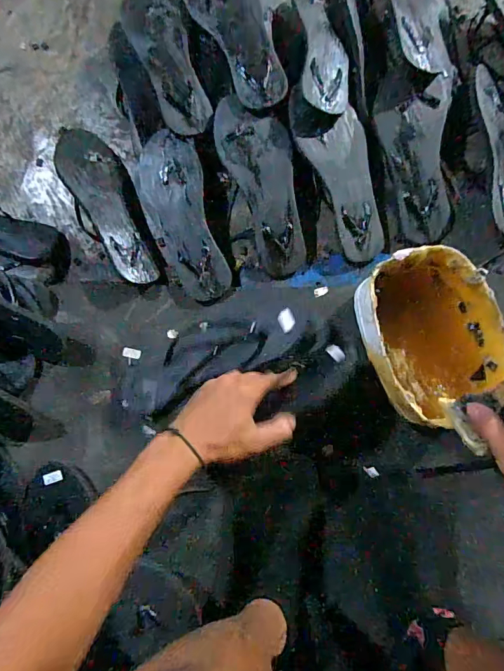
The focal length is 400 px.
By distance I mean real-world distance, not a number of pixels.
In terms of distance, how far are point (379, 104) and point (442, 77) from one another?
0.280 feet

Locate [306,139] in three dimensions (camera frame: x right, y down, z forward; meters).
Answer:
(0.071, -0.257, 0.530)

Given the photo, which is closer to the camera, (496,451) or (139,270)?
(496,451)

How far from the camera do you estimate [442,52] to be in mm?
530

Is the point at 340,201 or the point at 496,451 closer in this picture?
the point at 496,451

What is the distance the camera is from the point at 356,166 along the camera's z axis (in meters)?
0.539

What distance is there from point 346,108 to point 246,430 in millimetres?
424

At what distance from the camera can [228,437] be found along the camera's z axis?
15.55 inches

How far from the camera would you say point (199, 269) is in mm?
545

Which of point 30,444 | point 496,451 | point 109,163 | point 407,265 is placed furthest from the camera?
point 109,163

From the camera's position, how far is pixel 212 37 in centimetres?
55.2

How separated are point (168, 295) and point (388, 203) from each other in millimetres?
324

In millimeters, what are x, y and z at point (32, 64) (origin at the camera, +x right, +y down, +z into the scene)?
(-352, -436, 649)

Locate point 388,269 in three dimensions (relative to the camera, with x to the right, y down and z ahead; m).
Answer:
(0.152, -0.073, 0.451)

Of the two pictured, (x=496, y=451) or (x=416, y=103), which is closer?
(x=496, y=451)

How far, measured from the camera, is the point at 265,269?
54.8 cm

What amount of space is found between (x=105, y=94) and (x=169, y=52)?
4.97 inches

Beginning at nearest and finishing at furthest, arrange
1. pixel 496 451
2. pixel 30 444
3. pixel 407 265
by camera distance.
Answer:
pixel 496 451 → pixel 407 265 → pixel 30 444

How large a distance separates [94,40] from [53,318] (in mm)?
448

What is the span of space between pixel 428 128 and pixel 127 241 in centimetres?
42.3

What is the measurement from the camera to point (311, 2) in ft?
1.821

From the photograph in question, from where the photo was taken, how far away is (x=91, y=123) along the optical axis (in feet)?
2.013

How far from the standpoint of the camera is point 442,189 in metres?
0.539
